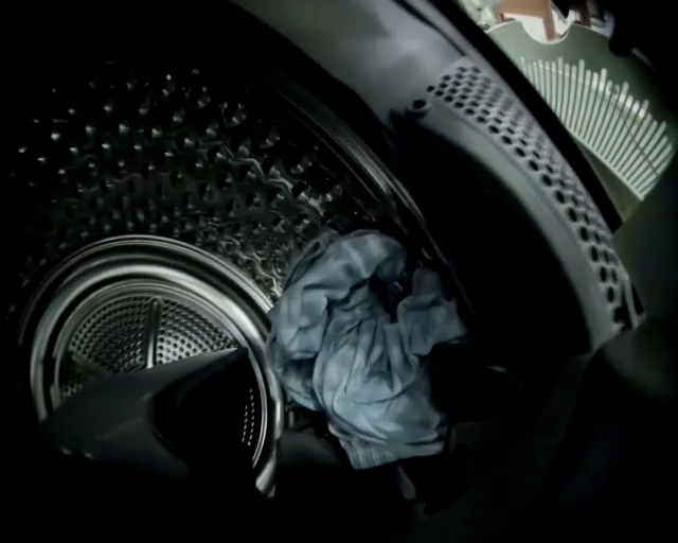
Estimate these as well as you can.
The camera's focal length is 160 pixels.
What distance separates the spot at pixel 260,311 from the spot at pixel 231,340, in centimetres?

The distance is about 8.3 centimeters.

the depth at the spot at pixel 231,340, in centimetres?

It's 26.1 centimeters away.

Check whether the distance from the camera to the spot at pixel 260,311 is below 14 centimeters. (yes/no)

No

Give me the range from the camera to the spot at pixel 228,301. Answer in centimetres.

Maybe 27.4 centimeters.

